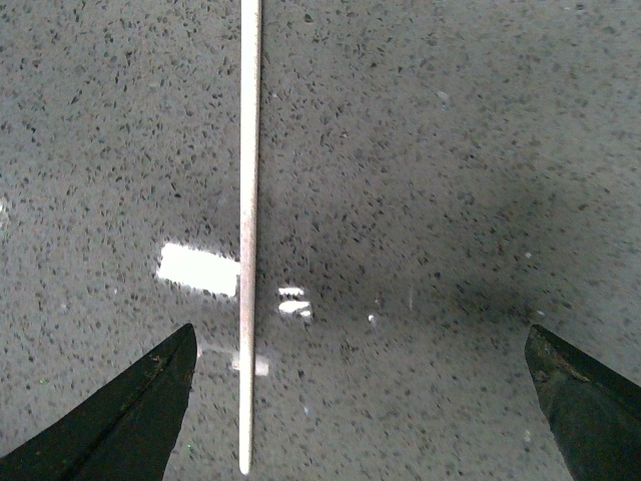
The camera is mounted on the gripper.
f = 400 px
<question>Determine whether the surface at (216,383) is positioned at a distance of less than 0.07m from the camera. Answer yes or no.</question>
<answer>no</answer>
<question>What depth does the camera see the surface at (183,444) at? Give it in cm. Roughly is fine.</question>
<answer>18cm</answer>
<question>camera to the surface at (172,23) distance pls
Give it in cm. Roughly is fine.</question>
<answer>15cm</answer>
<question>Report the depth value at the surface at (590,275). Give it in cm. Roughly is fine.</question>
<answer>16cm</answer>
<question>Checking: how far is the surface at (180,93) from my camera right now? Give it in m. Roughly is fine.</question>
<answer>0.16m</answer>
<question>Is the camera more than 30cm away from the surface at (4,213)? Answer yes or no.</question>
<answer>no</answer>
